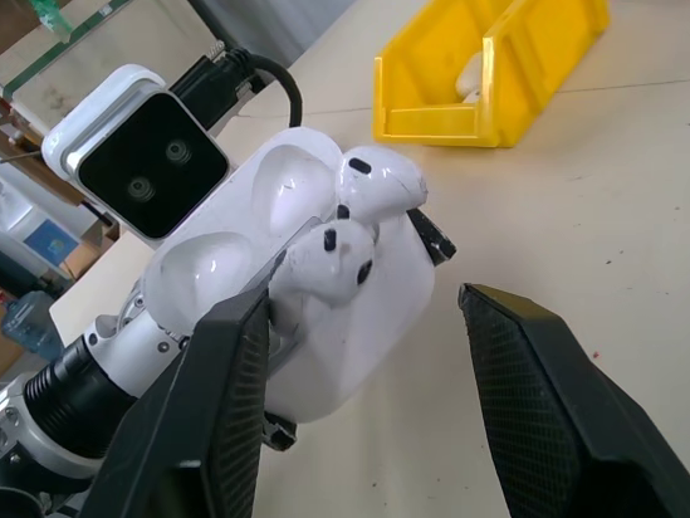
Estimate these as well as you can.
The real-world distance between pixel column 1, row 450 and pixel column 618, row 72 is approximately 16.8 in.
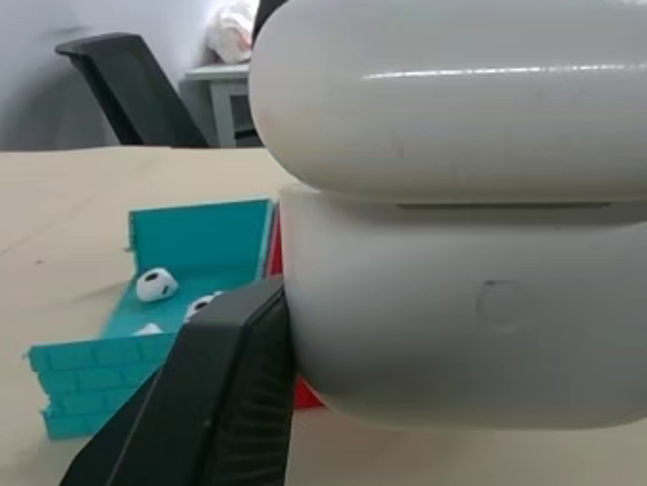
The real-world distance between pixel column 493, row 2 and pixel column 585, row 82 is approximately 0.5 in.
